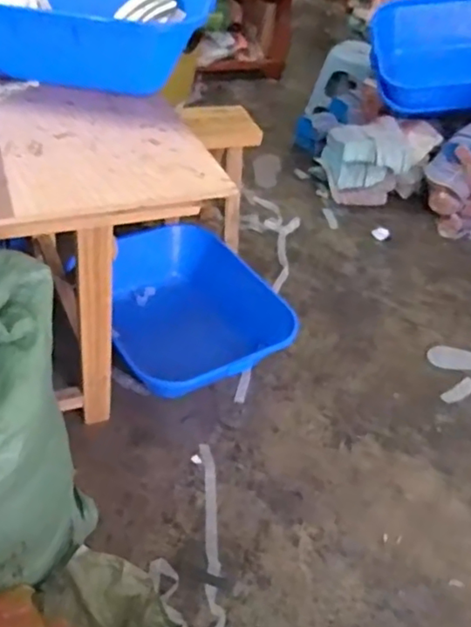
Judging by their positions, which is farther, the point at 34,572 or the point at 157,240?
the point at 157,240

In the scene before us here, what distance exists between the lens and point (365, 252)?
2.325 m

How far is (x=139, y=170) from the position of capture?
107.1 cm

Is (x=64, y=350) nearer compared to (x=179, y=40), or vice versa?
(x=179, y=40)

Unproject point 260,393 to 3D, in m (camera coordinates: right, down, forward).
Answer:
(0.066, 0.237, 1.689)

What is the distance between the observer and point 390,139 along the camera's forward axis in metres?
2.474

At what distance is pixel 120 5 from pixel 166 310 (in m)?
0.875

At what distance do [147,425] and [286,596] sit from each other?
22.68 inches

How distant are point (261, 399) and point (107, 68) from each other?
0.944 metres

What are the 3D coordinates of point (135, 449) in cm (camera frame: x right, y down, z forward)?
(-25.8, 35.2, 143.9)

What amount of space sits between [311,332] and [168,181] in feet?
3.363

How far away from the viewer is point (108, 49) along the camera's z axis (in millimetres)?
1288

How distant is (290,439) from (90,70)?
1.044 metres

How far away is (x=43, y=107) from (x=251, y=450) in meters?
0.952

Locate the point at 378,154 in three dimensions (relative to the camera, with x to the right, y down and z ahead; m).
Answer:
(0.541, -0.611, 2.448)

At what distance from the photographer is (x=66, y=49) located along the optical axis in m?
1.290

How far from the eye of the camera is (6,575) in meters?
0.962

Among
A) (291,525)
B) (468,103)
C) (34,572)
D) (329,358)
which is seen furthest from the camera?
(468,103)

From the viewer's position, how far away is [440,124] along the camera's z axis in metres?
2.641

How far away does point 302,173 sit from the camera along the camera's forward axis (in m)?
2.771

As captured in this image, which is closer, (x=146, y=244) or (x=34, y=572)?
(x=34, y=572)

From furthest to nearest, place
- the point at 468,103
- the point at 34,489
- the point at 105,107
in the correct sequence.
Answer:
1. the point at 468,103
2. the point at 105,107
3. the point at 34,489

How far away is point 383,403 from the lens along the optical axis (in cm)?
177.0
